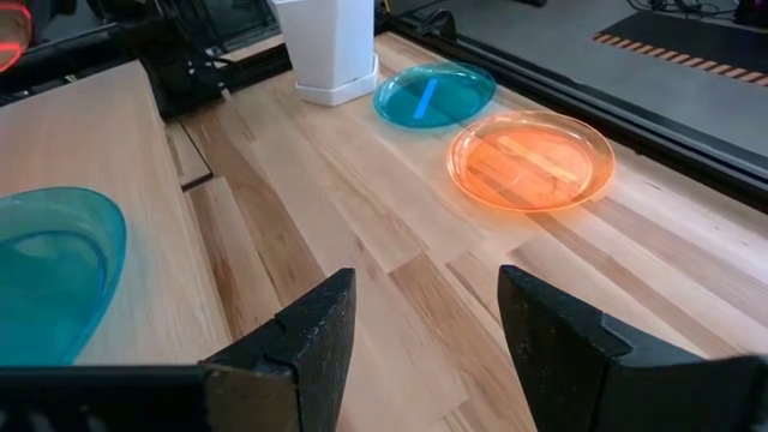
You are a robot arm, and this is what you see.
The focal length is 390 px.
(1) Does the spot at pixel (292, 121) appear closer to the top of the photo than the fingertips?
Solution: yes
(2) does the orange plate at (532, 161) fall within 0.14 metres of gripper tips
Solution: no
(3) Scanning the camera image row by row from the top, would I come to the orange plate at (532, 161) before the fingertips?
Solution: yes
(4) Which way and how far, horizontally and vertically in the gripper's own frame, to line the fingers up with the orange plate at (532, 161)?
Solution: right 0.133 metres and down 0.032 metres
